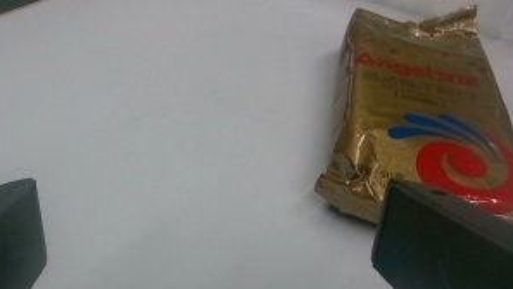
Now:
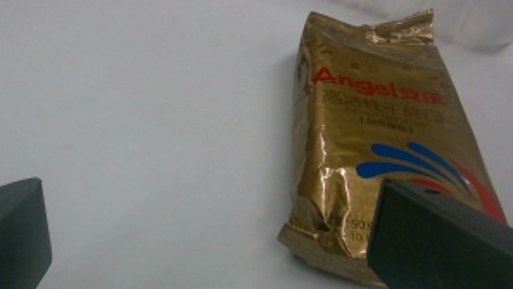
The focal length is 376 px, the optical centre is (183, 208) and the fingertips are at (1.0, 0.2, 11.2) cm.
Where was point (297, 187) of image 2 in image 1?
[334, 146]
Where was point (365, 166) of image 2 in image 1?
[396, 130]
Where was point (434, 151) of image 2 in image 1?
[463, 121]
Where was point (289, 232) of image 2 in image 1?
[324, 181]
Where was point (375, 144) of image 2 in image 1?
[407, 114]
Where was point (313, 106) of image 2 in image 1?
[352, 83]
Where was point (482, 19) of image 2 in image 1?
out of view
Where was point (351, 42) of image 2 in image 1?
[394, 34]
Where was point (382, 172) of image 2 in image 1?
[412, 135]
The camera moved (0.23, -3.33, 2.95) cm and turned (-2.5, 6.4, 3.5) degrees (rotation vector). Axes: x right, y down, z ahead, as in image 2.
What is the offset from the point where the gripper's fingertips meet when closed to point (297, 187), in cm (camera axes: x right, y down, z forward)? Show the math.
Same point in image 1: (334, 146)
Lens distortion: small
Corrected for the turn = (334, 146) rotated by (2.5, -6.4, -3.5) degrees = (284, 124)
Shift in y = 124 − 187 = -63 px
Pixels from centre = 124 − 208 = -84 px
Depth = (focal length × move down − pixels from centre × move ahead) ÷ shift = (376 × (-3.33) − (-84) × 2.95) ÷ (-63) = (-1252.08 − (-247.8)) ÷ (-63) = -1004.28 ÷ (-63) = 15.9 cm
Right of the camera = (x − centre x) × depth ÷ focal length = (297 − 183) × 15.9 ÷ 376 = 4.8 cm
Down from the camera = (y − centre y) × depth ÷ focal length = (187 − 208) × 15.9 ÷ 376 = -0.9 cm
Offset = (right, down, depth) − fingertips = (4.8, -0.9, 15.9) − (1.0, 0.2, 11.2) = (3.8, -1.1, 4.7) cm
Between the fingers? no
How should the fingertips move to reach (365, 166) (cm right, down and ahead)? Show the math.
Same point in image 1: (396, 130)
Lens distortion: small
Corrected for the turn = (396, 130) rotated by (2.5, -6.4, -3.5) degrees = (340, 106)
Shift in y = 106 − 166 = -60 px
Pixels from centre = 106 − 208 = -102 px
Depth = (focal length × move down − pixels from centre × move ahead) ÷ shift = (376 × (-3.33) − (-102) × 2.95) ÷ (-60) = (-1252.08 − (-300.9)) ÷ (-60) = -951.18 ÷ (-60) = 15.9 cm
Right of the camera = (x − centre x) × depth ÷ focal length = (365 − 183) × 15.9 ÷ 376 = 7.7 cm
Down from the camera = (y − centre y) × depth ÷ focal length = (166 − 208) × 15.9 ÷ 376 = -1.8 cm
Offset = (right, down, depth) − fingertips = (7.7, -1.8, 15.9) − (1.0, 0.2, 11.2) = (6.7, -2.0, 4.7) cm
Between the fingers? no
